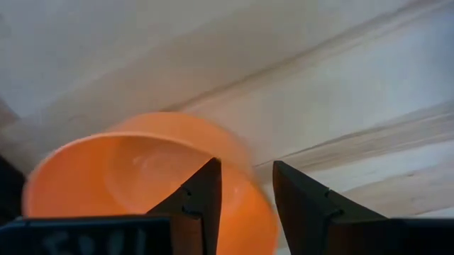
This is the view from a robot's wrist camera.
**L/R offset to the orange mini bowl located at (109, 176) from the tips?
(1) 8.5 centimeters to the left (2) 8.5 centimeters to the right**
(1) 8.5 centimeters to the left

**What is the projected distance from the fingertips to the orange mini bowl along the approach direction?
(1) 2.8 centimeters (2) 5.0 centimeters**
(1) 2.8 centimeters

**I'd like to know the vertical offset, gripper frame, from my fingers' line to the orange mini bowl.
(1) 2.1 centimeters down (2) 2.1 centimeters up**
(1) 2.1 centimeters down

